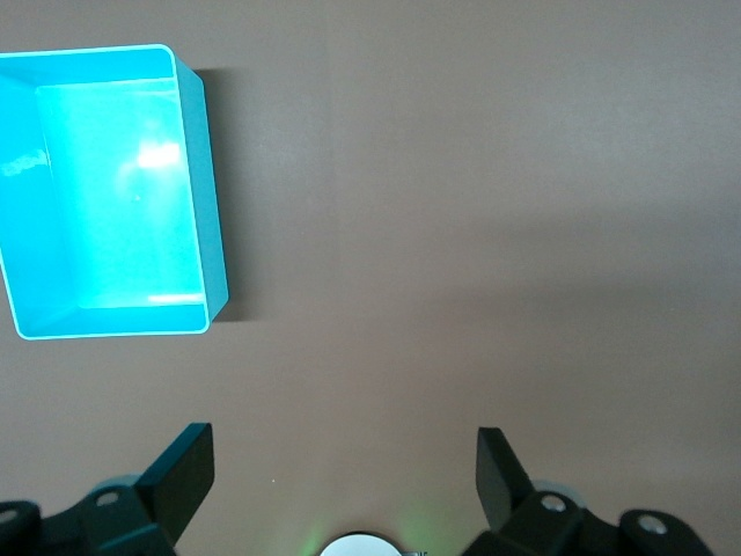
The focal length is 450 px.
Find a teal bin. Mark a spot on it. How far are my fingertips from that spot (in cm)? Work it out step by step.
Where the fingertips would meet: pixel (345, 452), depth ≈ 16.4 cm
Teal bin: pixel (111, 234), depth ≈ 61.2 cm
Ahead = object depth - fingertip depth = 61.2 - 16.4 = 44.8 cm
Right of the fingertips ≈ -35.0 cm
Down from the fingertips ≈ -12.9 cm
Straight-line distance = √(ahead² + right² + down²) = √(44.8² + (-35.0)² + (-12.9)²) = 58.3 cm
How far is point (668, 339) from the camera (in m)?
0.631
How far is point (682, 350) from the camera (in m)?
0.634
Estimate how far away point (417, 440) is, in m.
0.673
